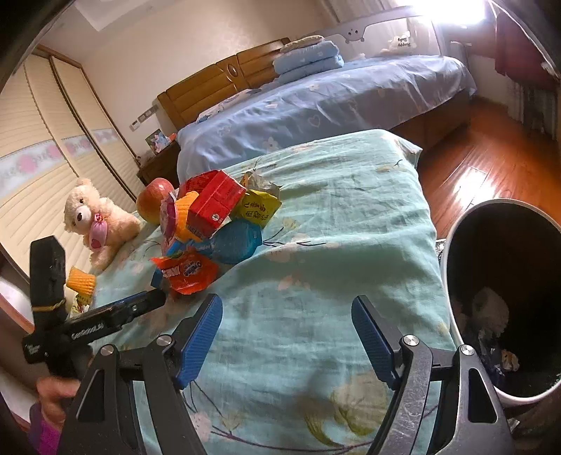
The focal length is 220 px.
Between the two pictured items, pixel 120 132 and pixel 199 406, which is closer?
pixel 199 406

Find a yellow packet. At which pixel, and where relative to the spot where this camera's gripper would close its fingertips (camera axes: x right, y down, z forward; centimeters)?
(258, 207), offset (-2.6, -6.8, 7.2)

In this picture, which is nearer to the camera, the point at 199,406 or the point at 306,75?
the point at 199,406

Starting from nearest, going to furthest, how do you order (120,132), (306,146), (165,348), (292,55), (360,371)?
(165,348)
(360,371)
(306,146)
(292,55)
(120,132)

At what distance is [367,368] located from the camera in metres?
0.102

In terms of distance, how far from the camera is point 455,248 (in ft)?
0.485

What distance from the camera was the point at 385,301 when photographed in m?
0.124

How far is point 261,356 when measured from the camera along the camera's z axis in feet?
0.439

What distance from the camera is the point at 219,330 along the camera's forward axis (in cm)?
16.1

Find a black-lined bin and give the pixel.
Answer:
(505, 291)

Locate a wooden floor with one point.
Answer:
(491, 158)

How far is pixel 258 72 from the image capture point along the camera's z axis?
1.883m

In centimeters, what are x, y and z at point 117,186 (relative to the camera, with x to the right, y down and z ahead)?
(-130.3, -42.3, 127.7)

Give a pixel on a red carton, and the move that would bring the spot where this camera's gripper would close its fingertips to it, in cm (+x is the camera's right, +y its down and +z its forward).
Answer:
[214, 203], offset (-5.8, -6.7, 4.0)

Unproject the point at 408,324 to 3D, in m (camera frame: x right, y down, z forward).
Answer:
(0.074, 0.050, 0.106)

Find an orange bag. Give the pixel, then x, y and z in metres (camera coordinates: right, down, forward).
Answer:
(188, 271), at (-0.095, 0.031, 0.198)

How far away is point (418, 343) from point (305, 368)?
0.075 m

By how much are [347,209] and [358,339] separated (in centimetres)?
12.1

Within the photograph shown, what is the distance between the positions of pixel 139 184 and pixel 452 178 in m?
2.324

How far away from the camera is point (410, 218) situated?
157mm

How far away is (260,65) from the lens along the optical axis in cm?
185.1

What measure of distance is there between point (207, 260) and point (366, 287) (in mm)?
154
